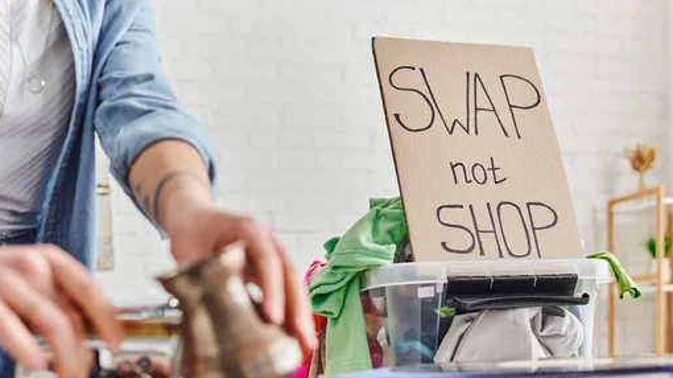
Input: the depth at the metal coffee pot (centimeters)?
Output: 84 cm
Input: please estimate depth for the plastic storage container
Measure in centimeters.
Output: 150 cm
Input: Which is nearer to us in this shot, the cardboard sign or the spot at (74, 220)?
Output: the spot at (74, 220)
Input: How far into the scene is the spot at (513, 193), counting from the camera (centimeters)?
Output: 152 cm
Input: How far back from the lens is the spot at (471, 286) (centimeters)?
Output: 149 cm
